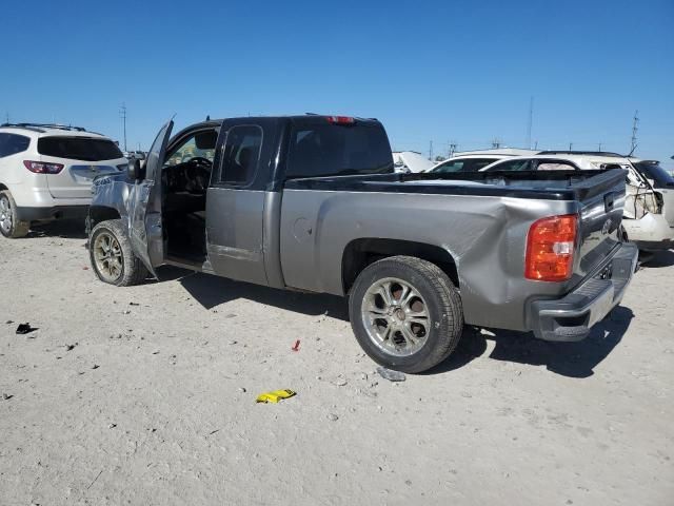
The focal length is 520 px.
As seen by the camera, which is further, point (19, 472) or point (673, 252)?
point (673, 252)

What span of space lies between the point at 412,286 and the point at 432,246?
0.31m

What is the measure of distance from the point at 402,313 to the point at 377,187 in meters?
0.93

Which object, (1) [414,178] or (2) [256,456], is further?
(1) [414,178]

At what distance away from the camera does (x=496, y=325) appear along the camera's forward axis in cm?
342

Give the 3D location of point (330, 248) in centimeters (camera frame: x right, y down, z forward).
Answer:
(-5, -4, 397)

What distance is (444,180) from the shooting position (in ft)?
16.1

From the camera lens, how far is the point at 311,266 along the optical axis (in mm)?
4121

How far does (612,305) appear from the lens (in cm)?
368

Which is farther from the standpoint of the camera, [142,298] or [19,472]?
[142,298]

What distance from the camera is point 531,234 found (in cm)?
308

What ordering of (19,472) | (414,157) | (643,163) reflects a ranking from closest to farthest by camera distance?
(19,472)
(643,163)
(414,157)

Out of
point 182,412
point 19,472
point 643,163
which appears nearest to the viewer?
point 19,472

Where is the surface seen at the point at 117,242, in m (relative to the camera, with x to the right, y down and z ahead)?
(-2.49, -0.11, 5.95)

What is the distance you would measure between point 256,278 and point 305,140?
1285 mm

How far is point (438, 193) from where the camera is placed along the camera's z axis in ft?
11.2

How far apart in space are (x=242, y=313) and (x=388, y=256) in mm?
1808

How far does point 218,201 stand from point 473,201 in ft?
7.82

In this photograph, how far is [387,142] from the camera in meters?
5.61

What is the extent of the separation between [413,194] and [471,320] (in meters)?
0.93

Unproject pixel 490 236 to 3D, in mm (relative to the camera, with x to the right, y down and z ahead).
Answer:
(945, -101, 3227)

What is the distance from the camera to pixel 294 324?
4.91 m

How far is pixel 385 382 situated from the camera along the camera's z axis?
372cm
